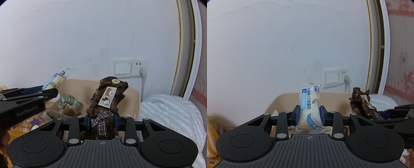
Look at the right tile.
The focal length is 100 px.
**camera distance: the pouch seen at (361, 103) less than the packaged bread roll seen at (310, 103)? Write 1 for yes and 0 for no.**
0

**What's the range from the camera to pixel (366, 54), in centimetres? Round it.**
52 cm

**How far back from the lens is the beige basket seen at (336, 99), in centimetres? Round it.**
33 cm

